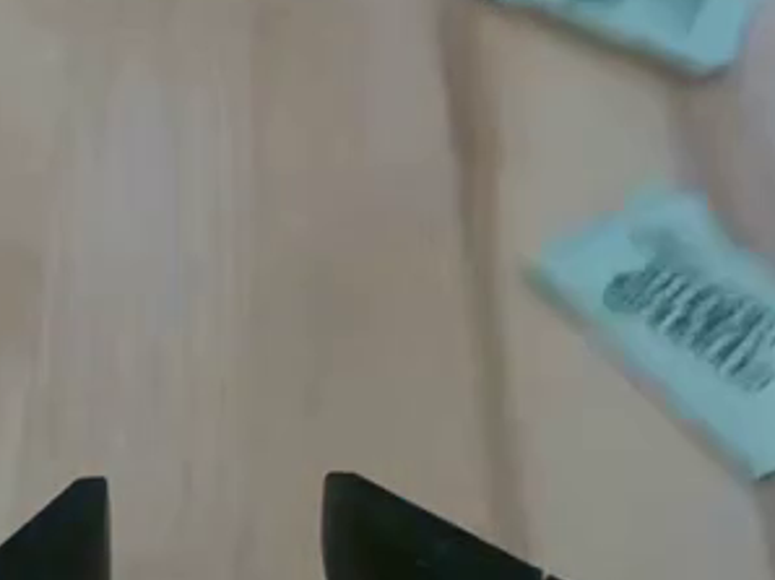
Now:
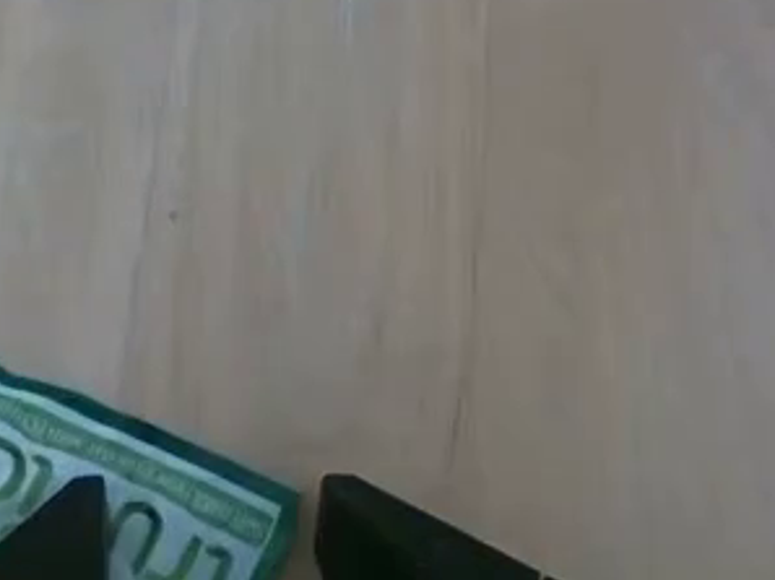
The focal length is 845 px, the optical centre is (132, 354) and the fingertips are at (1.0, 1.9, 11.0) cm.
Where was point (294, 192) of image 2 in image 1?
[125, 404]
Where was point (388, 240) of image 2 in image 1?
[189, 434]
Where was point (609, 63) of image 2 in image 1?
[336, 294]
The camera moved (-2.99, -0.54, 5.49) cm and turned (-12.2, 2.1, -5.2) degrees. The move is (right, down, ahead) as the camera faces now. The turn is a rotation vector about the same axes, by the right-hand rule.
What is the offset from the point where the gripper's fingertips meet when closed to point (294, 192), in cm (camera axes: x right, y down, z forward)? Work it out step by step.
Match in image 1: (125, 404)
Lens distortion: small
Without the rotation = (125, 404) rotated by (12.2, -2.1, 5.2) degrees = (97, 221)
Shift in x = 97 − 294 = -197 px
Pixels from centre = 97 − 132 = -35 px
Depth = (focal length × move right − pixels from centre × move ahead) ÷ shift = (845 × (-2.99) − (-35) × 5.49) ÷ (-197) = (-2526.55 − (-192.15)) ÷ (-197) = -2334.4 ÷ (-197) = 11.8 cm
Right of the camera = (x − centre x) × depth ÷ focal length = (294 − 132) × 11.8 ÷ 845 = 2.3 cm
Down from the camera = (y − centre y) × depth ÷ focal length = (192 − 354) × 11.8 ÷ 845 = -2.3 cm
From the fingertips = (right, down, depth) − fingertips = (2.3, -2.3, 11.8) − (1.0, 1.9, 11.0) = (1.3, -4.2, 0.8) cm
Would the fingertips close on that exact spot? no
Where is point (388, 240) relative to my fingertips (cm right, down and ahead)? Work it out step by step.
Match in image 1: (189, 434)
Lens distortion: small
Without the rotation = (189, 434) rotated by (12.2, -2.1, 5.2) degrees = (159, 257)
Shift in x = 159 − 388 = -229 px
Pixels from centre = 159 − 132 = 27 px
Depth = (focal length × move right − pixels from centre × move ahead) ÷ shift = (845 × (-2.99) − 27 × 5.49) ÷ (-229) = (-2526.55 − 148.23) ÷ (-229) = -2674.78 ÷ (-229) = 11.7 cm
Right of the camera = (x − centre x) × depth ÷ focal length = (388 − 132) × 11.7 ÷ 845 = 3.5 cm
Down from the camera = (y − centre y) × depth ÷ focal length = (240 − 354) × 11.7 ÷ 845 = -1.6 cm
From the fingertips = (right, down, depth) − fingertips = (3.5, -1.6, 11.7) − (1.0, 1.9, 11.0) = (2.5, -3.5, 0.7) cm
Would the fingertips close on that exact spot? no
